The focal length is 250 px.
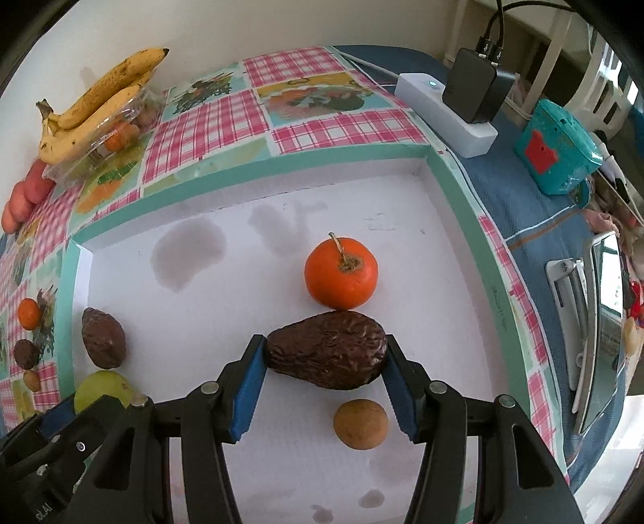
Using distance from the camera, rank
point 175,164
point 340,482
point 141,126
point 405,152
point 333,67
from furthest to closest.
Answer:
point 333,67, point 141,126, point 175,164, point 405,152, point 340,482

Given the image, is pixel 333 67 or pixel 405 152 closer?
pixel 405 152

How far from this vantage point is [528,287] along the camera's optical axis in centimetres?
13.5

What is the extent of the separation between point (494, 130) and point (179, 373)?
1.031 ft

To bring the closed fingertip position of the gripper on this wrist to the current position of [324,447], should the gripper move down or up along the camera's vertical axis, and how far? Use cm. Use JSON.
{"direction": "down", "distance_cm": 5.2}

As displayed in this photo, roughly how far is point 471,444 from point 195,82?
489 millimetres

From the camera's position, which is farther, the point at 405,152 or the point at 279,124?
the point at 279,124

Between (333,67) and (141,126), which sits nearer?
(141,126)

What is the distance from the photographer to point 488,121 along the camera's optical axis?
0.503 feet

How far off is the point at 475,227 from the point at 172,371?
0.194 m

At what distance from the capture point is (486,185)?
0.163 meters

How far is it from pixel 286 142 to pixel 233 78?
19.1 cm

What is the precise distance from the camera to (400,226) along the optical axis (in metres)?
0.147

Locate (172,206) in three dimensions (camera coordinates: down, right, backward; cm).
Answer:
(-4.8, -10.1, -14.0)

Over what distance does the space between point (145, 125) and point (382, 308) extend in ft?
1.040

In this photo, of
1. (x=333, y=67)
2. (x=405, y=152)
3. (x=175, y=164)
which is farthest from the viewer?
(x=333, y=67)

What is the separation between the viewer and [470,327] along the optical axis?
4.93 inches

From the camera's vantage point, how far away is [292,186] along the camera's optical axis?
0.153 meters

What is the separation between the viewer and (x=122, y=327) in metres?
0.127

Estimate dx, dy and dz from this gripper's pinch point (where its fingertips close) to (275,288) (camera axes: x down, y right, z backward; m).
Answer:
(-0.030, -0.026, -0.006)

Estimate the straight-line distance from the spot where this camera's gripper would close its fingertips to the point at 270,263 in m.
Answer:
0.055

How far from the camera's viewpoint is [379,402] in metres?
0.114

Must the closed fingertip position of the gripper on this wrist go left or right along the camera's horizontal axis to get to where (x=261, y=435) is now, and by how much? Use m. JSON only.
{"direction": "left", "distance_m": 0.032}

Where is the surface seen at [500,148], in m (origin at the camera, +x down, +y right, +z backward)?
(-0.137, 0.193, -0.185)

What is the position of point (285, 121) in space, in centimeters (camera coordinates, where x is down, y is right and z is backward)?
(-13.1, -2.9, -17.6)

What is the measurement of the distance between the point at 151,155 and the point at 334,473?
0.958 feet

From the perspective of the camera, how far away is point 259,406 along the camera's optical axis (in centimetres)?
11.4
